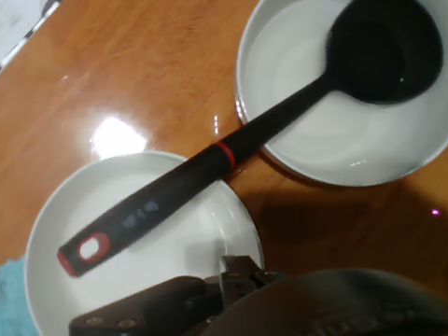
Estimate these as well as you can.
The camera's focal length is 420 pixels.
<question>If the handle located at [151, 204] were shoved to the left across the picture, would it head toward the middle or the edge?
A. the middle B. the edge</question>
<answer>B</answer>
<question>In a copy of this image mirrored left-to-right, is the handle to the left or right of the black ladle?
A. left B. right</question>
<answer>B</answer>
<question>On which side should I place a label so it sits over the black ladle, left or right?
A. right B. left</question>
<answer>A</answer>
